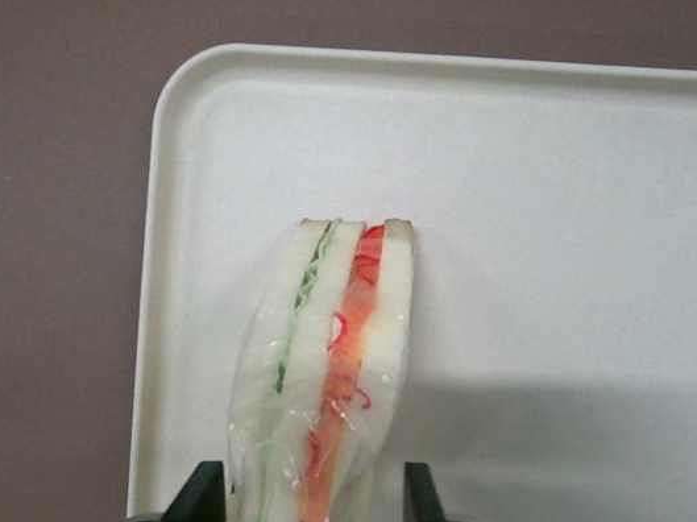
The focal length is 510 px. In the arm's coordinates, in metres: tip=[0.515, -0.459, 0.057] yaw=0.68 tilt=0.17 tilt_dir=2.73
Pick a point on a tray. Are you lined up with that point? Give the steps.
Tray: pixel (585, 402)
Going straight down, the gripper lands at: (316, 484)
Gap right in the picture ≈ 0.103 m
Gap up in the picture ≈ 0.017 m
Picture right, in the arm's axes = (cos(yaw), sin(yaw)) = (cos(0.68), sin(0.68)) = (0.778, 0.629)
Picture up, in the arm's axes = (-sin(yaw), cos(yaw)) = (-0.629, 0.778)
Move = gap right × picture right + gap up × picture up = 0.103 × (0.778, 0.629) + 0.017 × (-0.629, 0.778) = (0.069, 0.078) m
Target = tip + move = (0.515, -0.459) + (0.069, 0.078) = (0.584, -0.381) m
Length of the move = √(0.069² + 0.078²) = 0.104 m
Lined up (within 0.02 m)? 0.104 ≥ 0.02, so no
